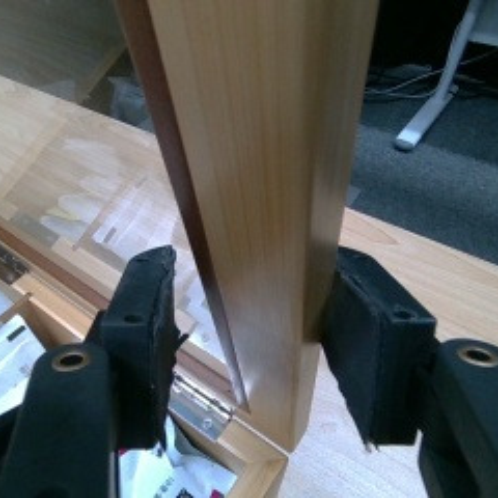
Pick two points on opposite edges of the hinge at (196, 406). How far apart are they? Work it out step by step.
Real size ≈ 1.4 cm
Opposite edges: (187, 419), (206, 392)
Size in the image = √((206 - 187)² + (419 - 392)²) = 33 px
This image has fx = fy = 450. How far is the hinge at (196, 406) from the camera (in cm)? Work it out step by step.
Depth = focal length × real size / size in the image = 450 × 1.4 / 33 = 19.1 cm
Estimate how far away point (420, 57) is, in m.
1.85
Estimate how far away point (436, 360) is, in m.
0.07
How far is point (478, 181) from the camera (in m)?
1.44
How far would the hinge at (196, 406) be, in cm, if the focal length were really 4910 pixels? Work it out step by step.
Depth = focal length × real size / size in the image = 4910 × 1.4 / 33 = 208.3 cm
